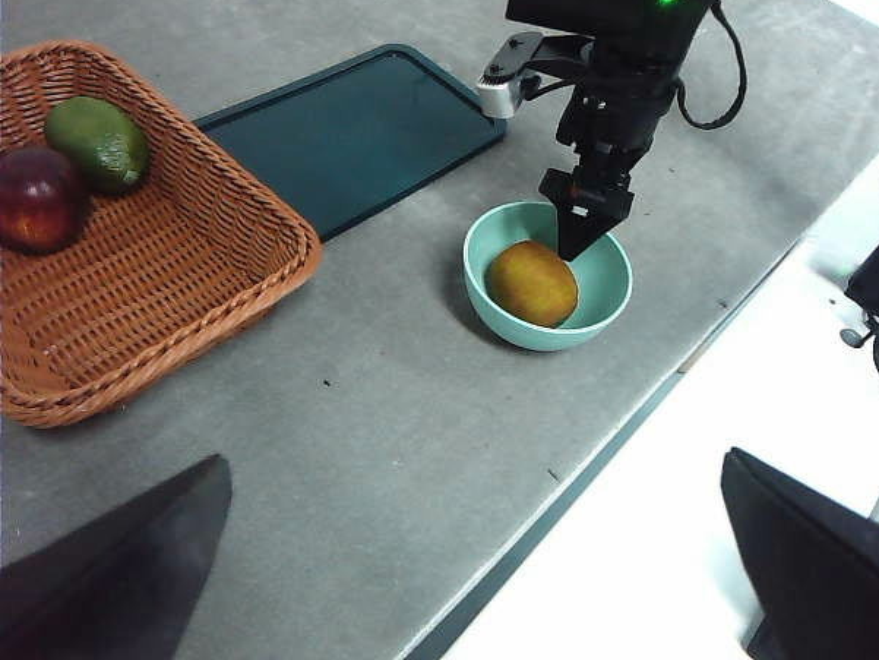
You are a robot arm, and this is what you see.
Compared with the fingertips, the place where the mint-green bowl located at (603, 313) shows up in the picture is higher.
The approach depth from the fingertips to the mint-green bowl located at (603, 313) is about 32.8 centimetres.
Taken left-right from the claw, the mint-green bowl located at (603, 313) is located 8.6 centimetres to the right.
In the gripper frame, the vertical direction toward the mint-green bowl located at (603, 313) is down.
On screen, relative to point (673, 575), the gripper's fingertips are higher.
